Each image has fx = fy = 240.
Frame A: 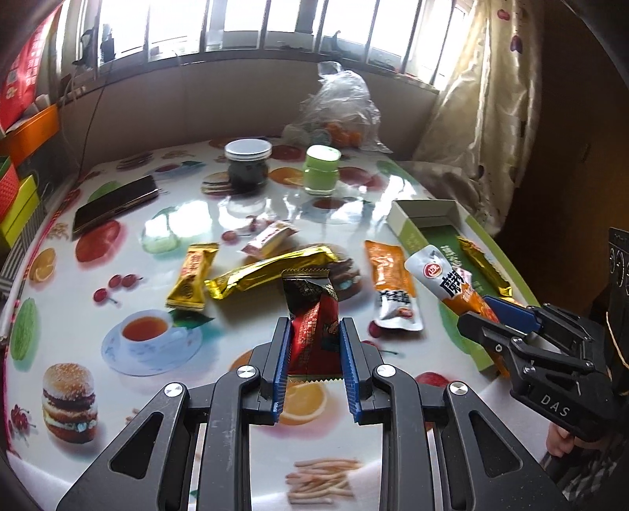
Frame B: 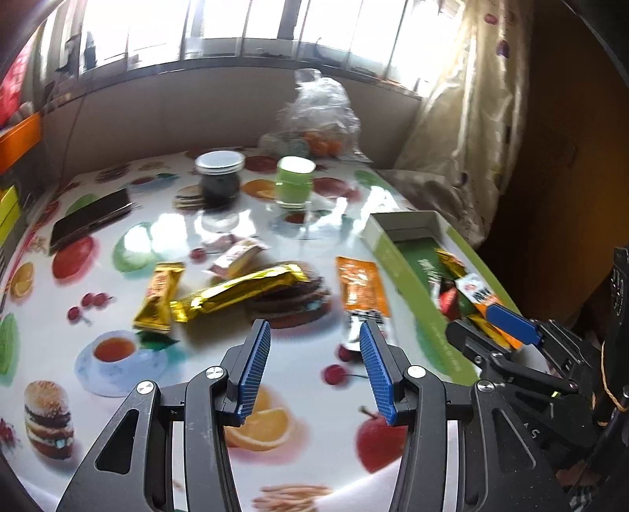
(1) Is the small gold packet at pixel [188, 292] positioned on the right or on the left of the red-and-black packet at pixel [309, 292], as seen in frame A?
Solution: Left
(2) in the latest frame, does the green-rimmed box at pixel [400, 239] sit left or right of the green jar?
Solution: Right
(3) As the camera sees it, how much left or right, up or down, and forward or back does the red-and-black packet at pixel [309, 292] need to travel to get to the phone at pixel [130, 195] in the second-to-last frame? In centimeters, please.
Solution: Left 28.3 cm, then up 12.0 cm, then forward 17.1 cm
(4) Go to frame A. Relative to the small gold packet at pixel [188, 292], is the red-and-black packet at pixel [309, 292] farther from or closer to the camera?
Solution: Closer
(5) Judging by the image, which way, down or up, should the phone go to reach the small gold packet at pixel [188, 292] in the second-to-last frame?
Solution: Down
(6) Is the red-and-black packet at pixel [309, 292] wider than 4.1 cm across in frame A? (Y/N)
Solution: N
